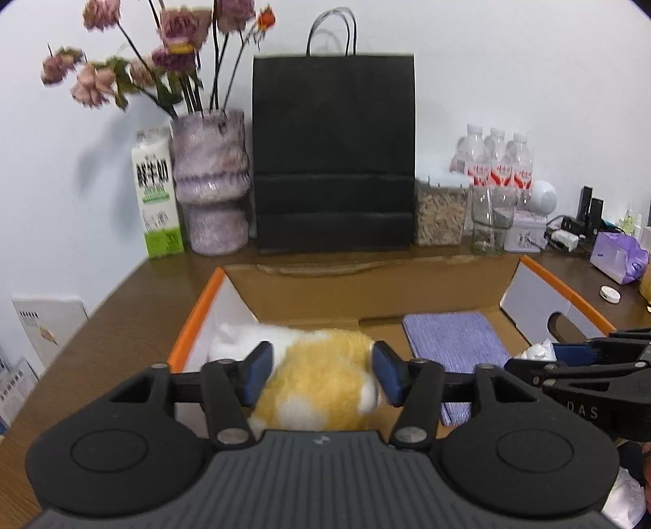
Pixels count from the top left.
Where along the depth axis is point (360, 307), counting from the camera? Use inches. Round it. 12
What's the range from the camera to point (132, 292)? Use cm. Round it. 39
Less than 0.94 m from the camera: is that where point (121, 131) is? yep
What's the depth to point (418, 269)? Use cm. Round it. 29
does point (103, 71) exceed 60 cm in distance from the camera nope
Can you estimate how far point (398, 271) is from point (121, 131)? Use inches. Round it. 24
